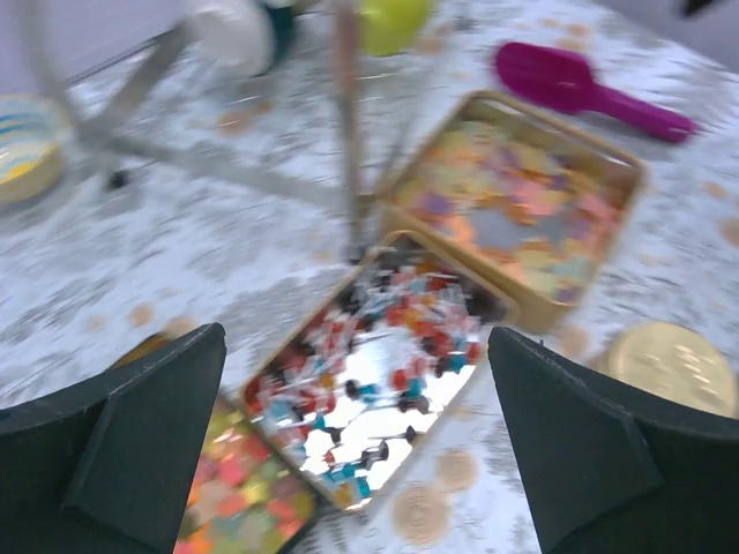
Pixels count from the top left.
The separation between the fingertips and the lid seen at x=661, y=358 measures 0.267 metres.
